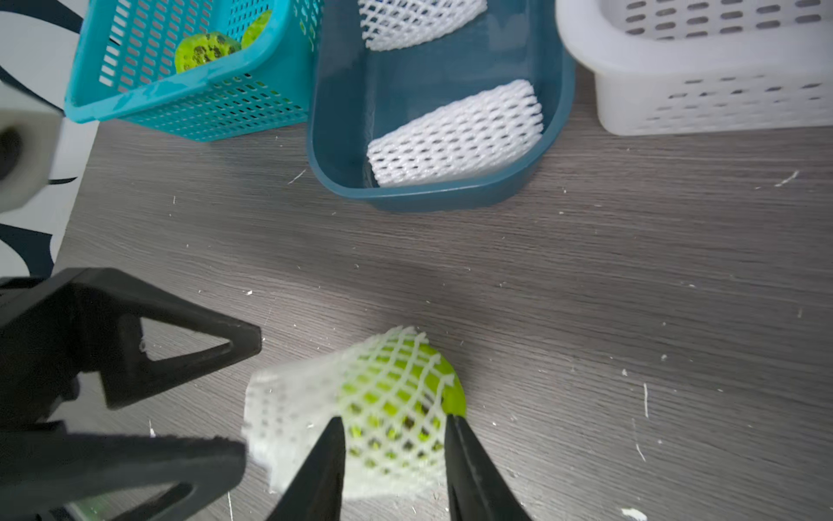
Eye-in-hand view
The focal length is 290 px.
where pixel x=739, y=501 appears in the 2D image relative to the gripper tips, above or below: below
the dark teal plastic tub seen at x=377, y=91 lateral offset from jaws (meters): 0.023 left
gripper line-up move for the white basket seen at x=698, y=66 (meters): 0.093 right, 0.099 up
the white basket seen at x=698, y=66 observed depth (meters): 0.092
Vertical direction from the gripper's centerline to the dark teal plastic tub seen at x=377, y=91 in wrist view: up
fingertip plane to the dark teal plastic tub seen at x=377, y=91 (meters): 0.230
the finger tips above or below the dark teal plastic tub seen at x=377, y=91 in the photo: below
